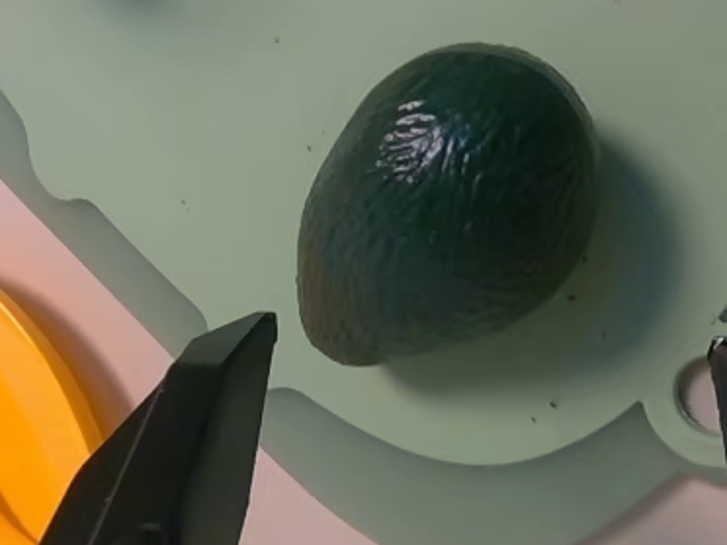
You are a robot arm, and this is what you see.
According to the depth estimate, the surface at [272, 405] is 250 millimeters from the camera.
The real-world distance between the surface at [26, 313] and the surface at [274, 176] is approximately 133 millimeters.
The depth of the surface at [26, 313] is 308 millimeters.
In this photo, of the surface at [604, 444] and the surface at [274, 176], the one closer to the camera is the surface at [604, 444].
